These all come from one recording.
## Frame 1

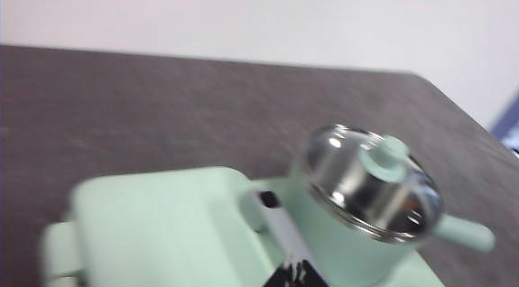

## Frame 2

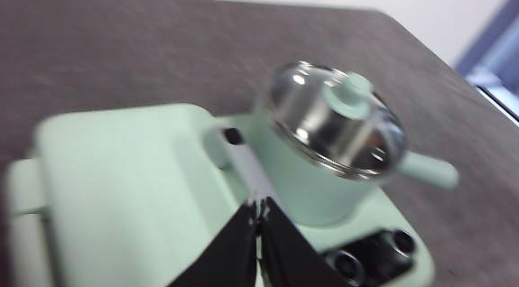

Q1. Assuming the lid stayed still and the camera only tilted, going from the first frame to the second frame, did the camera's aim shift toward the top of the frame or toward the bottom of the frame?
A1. Toward the bottom of the frame.

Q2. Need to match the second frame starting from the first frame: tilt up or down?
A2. Down.

